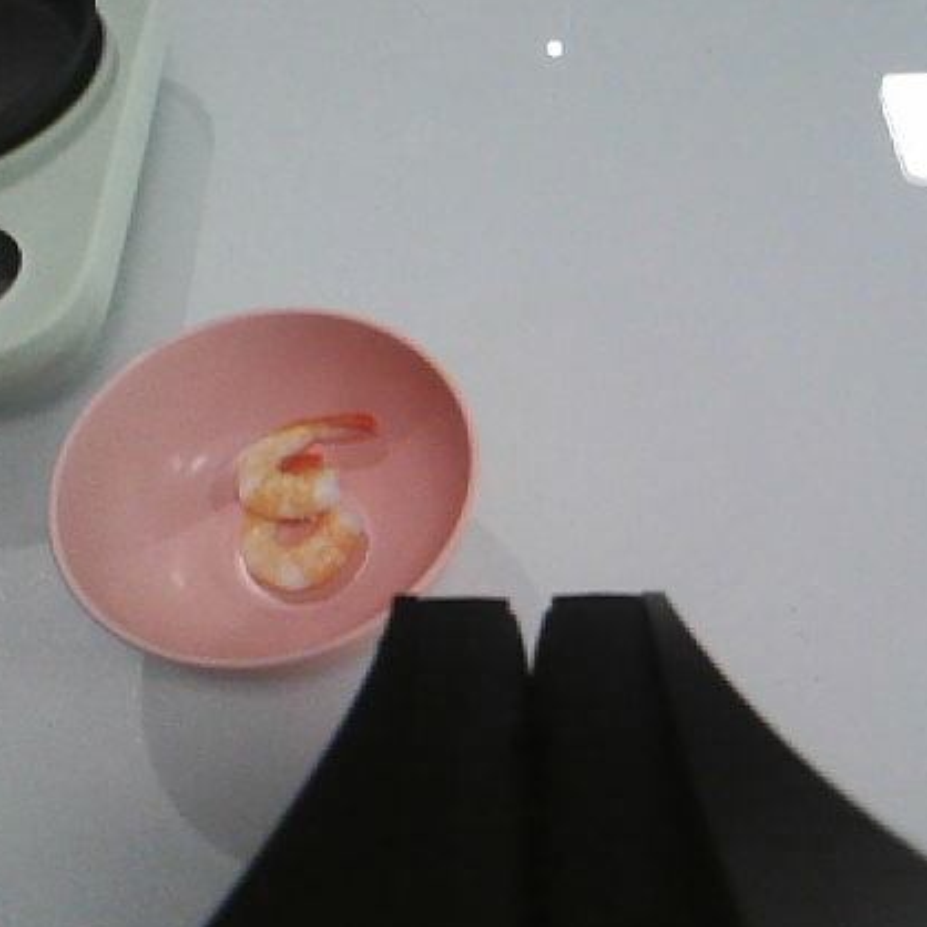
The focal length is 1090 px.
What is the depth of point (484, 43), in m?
0.570
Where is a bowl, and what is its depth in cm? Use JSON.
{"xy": [145, 508], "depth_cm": 37.5}
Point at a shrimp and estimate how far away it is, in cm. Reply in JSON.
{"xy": [282, 564], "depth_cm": 37.7}
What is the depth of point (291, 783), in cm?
35.1
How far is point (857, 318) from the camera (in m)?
0.460
